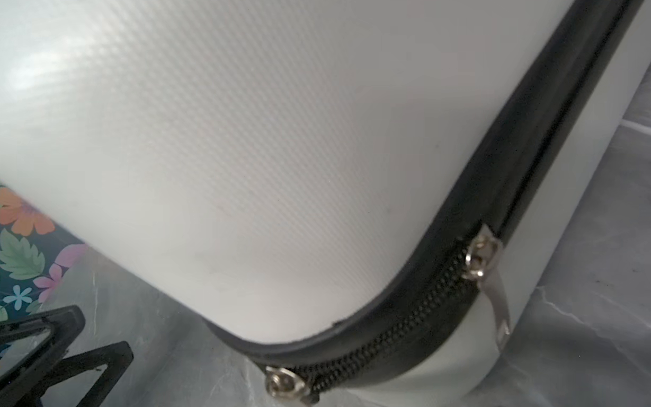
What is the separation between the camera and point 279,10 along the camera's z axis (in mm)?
54

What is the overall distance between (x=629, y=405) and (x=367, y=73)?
0.170 m

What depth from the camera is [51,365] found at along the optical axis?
0.206 meters

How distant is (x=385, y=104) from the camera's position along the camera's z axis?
6.7 centimetres

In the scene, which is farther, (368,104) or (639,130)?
(639,130)

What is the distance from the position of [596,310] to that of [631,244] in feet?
0.124

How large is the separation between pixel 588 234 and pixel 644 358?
0.204ft

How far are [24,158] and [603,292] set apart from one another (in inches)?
8.53

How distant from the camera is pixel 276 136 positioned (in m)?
0.062

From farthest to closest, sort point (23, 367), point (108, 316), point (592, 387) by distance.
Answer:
1. point (108, 316)
2. point (23, 367)
3. point (592, 387)

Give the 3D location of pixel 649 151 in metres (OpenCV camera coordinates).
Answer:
(0.182, -0.027, 0.191)

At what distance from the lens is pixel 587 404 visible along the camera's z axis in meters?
0.143

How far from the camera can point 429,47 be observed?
7.0 cm

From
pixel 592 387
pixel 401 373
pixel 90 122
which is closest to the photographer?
pixel 90 122

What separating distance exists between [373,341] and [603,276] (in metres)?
0.142

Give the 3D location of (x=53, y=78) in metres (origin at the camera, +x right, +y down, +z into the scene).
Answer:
(-0.039, -0.017, 0.055)

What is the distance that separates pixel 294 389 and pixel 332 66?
8.6 centimetres

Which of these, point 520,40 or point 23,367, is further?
point 23,367

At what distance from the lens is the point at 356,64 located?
0.062 metres

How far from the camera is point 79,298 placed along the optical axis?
47.3 centimetres

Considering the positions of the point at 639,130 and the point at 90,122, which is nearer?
the point at 90,122

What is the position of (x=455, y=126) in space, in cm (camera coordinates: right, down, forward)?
(3.1, -1.7, 8.3)

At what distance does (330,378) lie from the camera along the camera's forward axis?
0.339 ft
